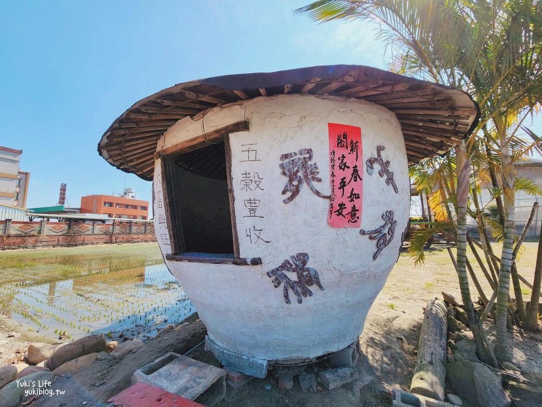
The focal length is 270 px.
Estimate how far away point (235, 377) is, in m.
3.412
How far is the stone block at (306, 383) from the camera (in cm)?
347.3
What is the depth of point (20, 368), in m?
4.793
